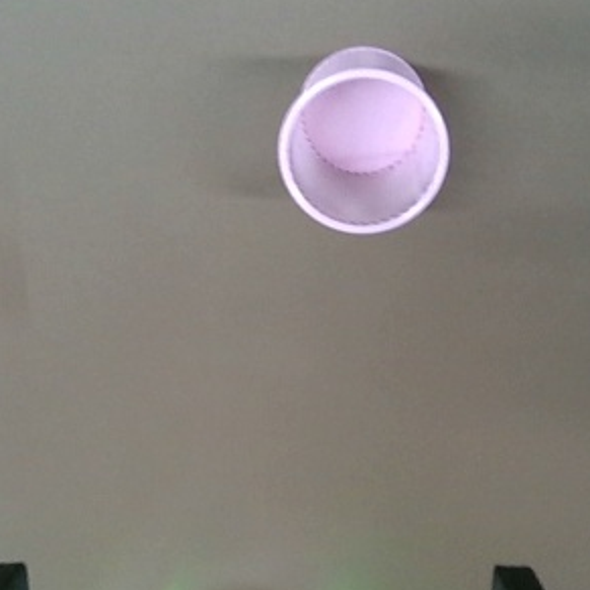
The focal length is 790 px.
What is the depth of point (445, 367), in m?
0.586
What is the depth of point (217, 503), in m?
0.656
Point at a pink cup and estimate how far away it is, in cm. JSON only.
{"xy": [365, 136], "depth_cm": 50.4}
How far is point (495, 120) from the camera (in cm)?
50.2
